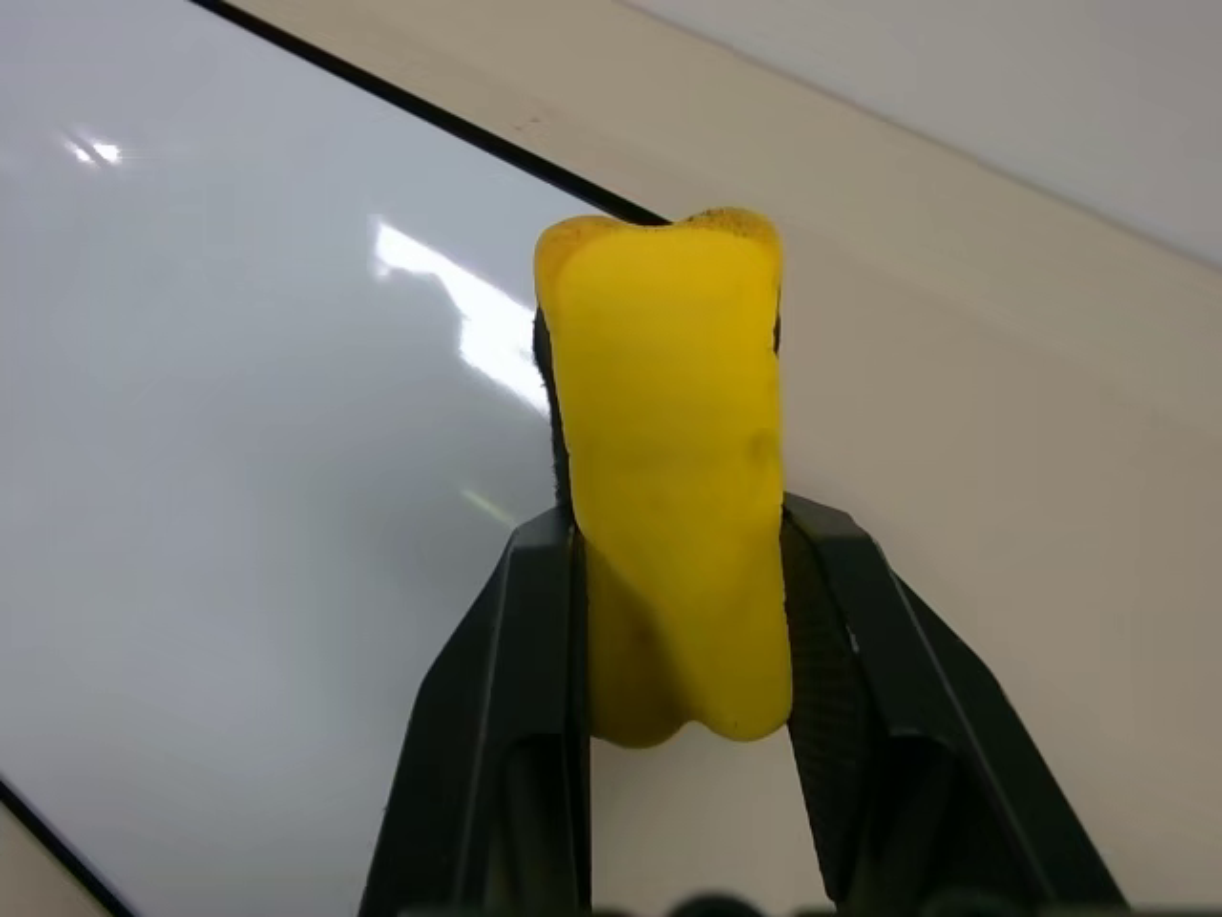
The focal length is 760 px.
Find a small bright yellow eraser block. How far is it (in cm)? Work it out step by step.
Position in the image: (659, 316)
Endpoints: (656, 227), (684, 721)
Span in pixels = √((684 − 656)² + (721 − 227)²) = 495 px
True span ≈ 5.4 cm
Depth = focal length × true span ÷ span in pixels = 760 × 5.4 ÷ 495 = 8.3 cm
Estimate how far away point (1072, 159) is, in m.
0.218
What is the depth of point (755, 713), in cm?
8.1
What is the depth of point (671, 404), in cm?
8.0
